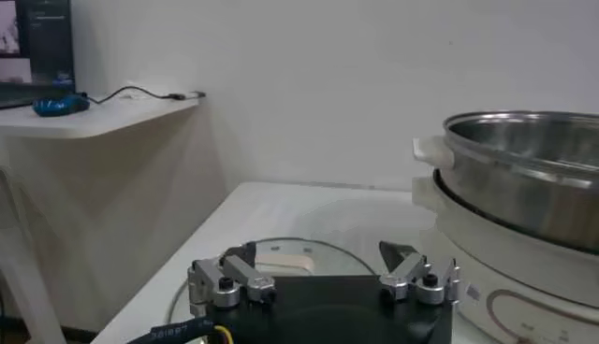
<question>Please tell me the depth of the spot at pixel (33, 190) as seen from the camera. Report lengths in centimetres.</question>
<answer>100.7</answer>
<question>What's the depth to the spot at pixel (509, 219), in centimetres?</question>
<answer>28.8</answer>
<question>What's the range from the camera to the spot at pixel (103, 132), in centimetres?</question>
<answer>48.2</answer>
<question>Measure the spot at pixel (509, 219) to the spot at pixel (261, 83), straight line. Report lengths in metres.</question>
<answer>0.576</answer>
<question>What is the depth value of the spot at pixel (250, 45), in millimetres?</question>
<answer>690</answer>
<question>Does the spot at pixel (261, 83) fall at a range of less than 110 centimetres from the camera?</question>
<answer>Yes</answer>
